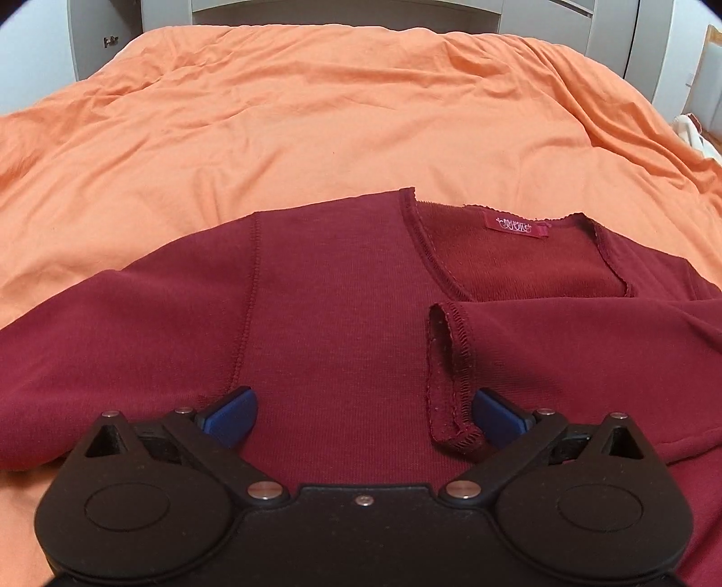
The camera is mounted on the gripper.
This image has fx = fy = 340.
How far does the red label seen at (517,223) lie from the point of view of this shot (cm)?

Close to 22.5 centimeters.

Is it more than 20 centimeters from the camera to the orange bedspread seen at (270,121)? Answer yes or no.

yes

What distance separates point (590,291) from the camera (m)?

It's 0.186 meters away.

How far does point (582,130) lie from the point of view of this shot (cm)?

Looks like 45.9 centimeters.

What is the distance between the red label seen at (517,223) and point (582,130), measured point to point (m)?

Around 0.458 meters.

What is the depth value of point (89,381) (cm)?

That's 11.4 centimeters.

